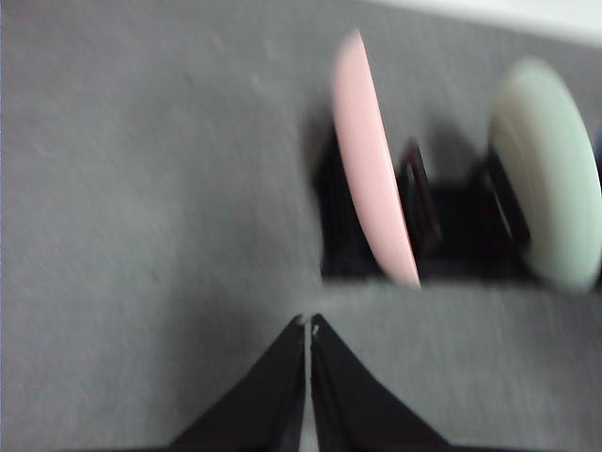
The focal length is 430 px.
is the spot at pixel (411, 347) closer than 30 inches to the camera Yes.
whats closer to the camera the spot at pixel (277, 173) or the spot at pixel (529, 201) The spot at pixel (529, 201).
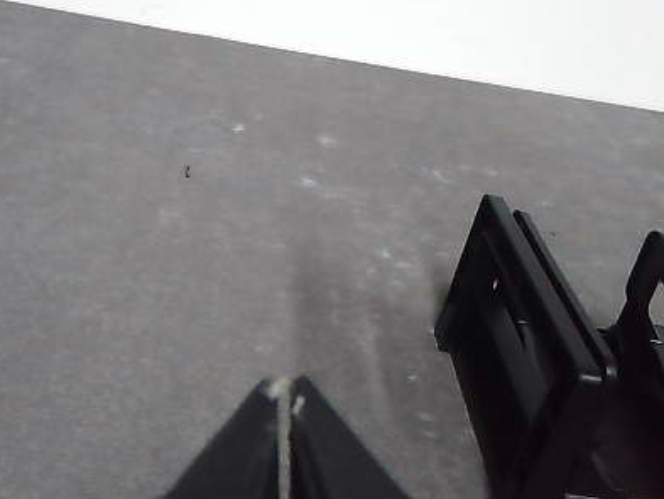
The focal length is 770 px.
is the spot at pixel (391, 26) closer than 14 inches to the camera No.
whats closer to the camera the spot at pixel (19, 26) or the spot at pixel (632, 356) The spot at pixel (632, 356).
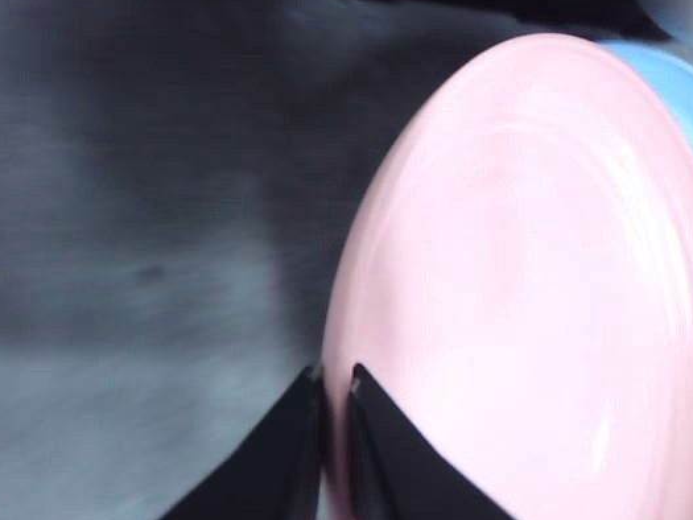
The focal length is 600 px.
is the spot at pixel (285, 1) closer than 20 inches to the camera Yes.
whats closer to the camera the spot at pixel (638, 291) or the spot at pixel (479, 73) The spot at pixel (479, 73).
